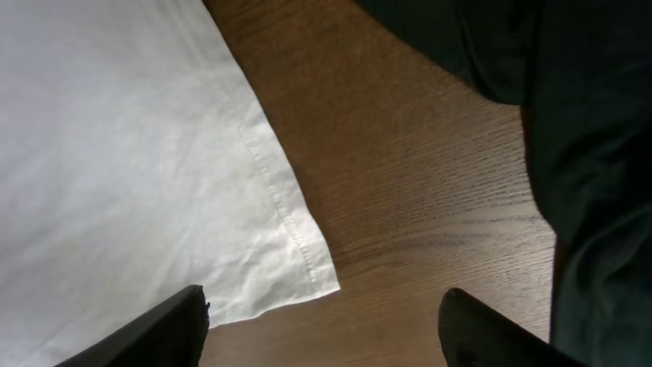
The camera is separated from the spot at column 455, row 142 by 19.8 centimeters.
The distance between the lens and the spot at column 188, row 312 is 8.3 centimeters.
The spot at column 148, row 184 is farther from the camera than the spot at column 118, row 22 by 3.1 centimeters.
